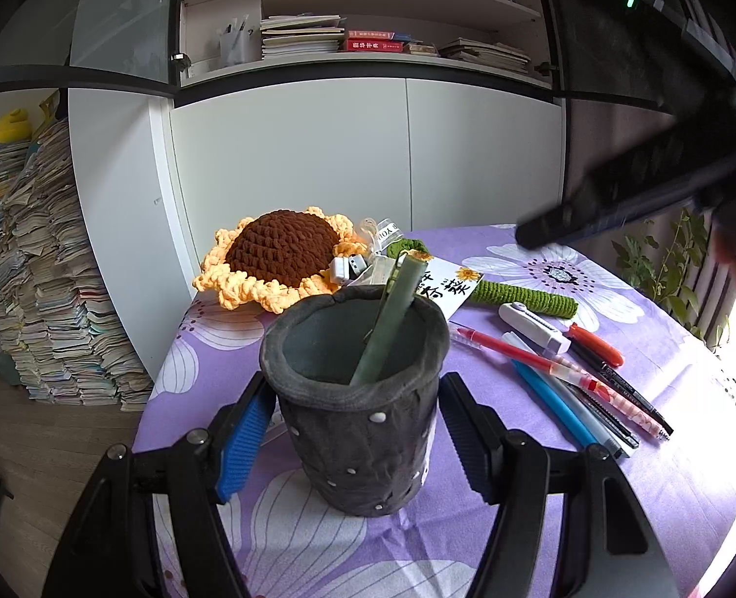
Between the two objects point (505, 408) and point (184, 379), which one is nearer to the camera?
point (505, 408)

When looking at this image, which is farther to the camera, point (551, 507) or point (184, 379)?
point (184, 379)

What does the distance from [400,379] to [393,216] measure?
63.8cm

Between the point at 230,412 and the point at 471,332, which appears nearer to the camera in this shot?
the point at 230,412

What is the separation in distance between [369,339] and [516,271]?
306mm

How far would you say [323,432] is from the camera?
8.8cm

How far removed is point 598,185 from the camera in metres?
0.086

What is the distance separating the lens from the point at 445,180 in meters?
0.668

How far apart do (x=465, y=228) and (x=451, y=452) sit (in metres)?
0.426

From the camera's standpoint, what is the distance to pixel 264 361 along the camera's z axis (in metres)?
0.095

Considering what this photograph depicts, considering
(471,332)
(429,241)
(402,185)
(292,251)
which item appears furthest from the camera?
(402,185)

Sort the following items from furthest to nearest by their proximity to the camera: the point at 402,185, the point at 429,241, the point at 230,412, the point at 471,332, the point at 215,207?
the point at 402,185, the point at 215,207, the point at 429,241, the point at 471,332, the point at 230,412

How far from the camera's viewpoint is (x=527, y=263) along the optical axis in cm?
37.7

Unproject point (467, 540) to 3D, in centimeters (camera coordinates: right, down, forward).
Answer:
(5.1, 12.1, 10.8)

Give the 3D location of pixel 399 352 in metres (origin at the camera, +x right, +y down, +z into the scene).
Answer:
(0.013, 0.022, 0.120)

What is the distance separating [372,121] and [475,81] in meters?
0.310

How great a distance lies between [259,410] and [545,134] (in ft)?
3.078

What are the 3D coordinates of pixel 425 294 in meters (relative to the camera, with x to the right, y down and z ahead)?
(0.051, -0.004, 0.263)

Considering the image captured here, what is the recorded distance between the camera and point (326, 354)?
134 mm

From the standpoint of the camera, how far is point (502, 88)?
591mm

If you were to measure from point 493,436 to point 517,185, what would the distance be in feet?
2.718

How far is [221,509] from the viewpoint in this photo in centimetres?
12.2

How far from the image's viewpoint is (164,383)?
0.682ft
